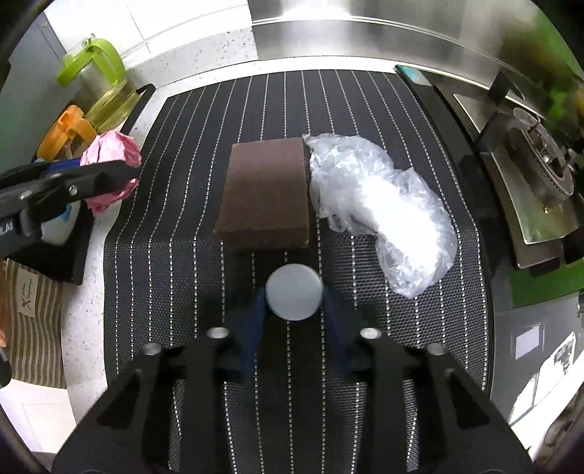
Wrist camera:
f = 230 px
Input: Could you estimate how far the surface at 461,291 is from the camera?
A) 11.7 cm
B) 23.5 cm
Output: A
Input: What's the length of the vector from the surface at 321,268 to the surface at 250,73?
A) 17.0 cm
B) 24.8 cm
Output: B
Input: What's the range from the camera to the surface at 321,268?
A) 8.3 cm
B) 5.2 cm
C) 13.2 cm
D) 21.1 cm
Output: C
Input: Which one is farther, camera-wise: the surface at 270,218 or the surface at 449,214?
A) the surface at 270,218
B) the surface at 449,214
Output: B
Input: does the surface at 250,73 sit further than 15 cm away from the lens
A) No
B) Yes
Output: B
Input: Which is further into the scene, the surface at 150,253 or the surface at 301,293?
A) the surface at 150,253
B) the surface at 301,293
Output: A
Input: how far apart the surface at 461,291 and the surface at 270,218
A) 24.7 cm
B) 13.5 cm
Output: B
